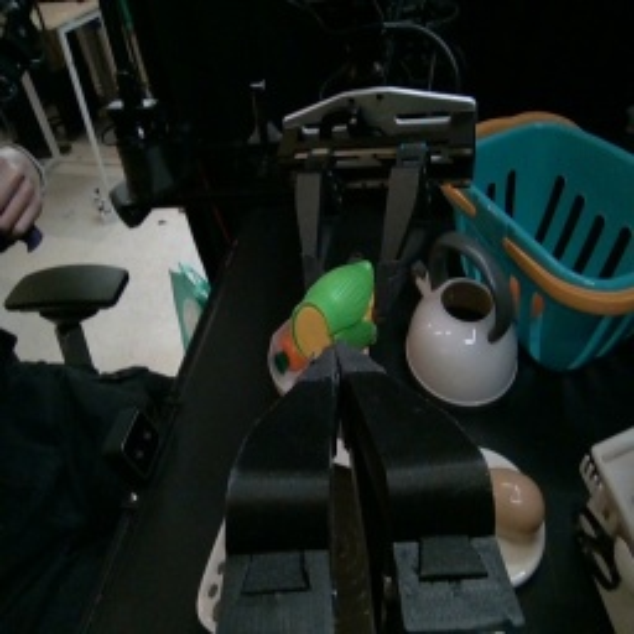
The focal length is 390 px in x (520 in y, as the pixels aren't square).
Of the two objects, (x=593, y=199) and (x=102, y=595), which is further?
(x=593, y=199)

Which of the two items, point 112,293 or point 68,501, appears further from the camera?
point 112,293

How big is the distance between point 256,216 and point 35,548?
484mm

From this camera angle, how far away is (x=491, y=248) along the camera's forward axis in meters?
0.407

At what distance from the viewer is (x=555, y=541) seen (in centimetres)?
32.2

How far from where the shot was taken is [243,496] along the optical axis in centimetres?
7.2

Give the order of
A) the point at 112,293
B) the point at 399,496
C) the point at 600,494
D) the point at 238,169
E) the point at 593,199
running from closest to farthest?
1. the point at 399,496
2. the point at 600,494
3. the point at 593,199
4. the point at 112,293
5. the point at 238,169

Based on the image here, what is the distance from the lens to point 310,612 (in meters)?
0.065

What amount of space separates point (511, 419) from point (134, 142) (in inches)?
27.96

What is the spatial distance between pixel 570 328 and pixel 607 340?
0.057 metres

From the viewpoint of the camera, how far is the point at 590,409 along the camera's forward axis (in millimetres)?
389

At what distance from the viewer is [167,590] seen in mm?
341

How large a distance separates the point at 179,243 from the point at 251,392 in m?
1.757

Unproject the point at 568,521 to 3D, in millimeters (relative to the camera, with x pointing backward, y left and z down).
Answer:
(-330, -214, 132)

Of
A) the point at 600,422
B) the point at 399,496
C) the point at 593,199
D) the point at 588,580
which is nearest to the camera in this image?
the point at 399,496

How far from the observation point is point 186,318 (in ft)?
4.866

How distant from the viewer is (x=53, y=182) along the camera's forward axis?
9.148 ft

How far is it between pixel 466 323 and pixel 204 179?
705mm

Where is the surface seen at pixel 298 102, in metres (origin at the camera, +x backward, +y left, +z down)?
(-0.820, 0.042, -0.338)

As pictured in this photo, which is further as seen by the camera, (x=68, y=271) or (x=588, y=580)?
(x=68, y=271)

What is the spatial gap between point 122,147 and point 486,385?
698 mm

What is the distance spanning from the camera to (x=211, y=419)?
0.447 metres

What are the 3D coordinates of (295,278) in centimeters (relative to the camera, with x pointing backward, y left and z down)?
(-58.3, 3.4, -4.2)
